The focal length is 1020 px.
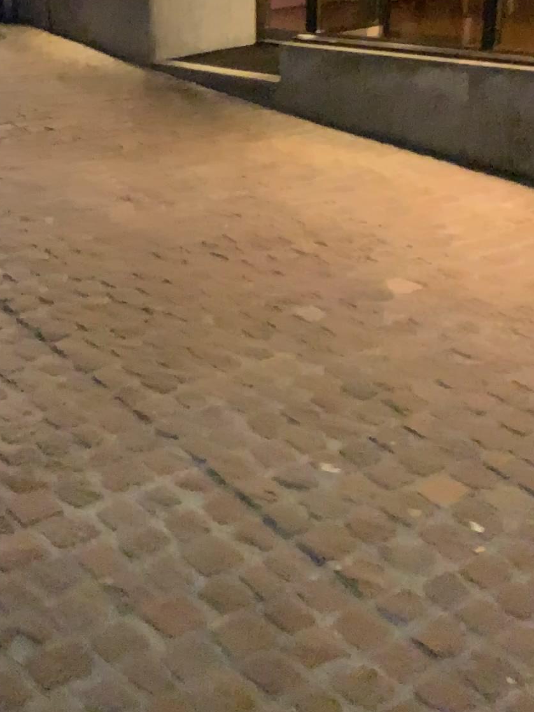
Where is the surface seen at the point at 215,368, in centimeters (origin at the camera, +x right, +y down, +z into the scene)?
(-14, 3, 274)

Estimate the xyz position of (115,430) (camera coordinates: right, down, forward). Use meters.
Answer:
(-0.37, 0.18, 2.44)

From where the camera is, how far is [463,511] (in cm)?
225

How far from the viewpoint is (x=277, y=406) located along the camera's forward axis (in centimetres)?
259

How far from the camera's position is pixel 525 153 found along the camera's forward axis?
4.39m

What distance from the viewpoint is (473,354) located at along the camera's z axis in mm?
2911

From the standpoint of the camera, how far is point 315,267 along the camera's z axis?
11.2 ft

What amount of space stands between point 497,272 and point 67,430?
5.56 ft

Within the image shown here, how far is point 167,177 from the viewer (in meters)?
4.19

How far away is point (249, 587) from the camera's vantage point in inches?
78.3

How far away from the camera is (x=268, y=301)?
3.15m

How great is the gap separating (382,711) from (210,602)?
0.39 metres

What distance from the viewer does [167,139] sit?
4669 mm

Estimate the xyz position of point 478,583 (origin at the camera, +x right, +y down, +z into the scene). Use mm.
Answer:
(416, 448, 2045)
